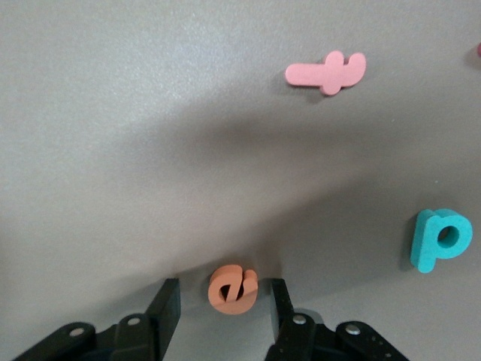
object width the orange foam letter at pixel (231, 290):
2.5cm.
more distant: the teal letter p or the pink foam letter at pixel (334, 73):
The teal letter p.
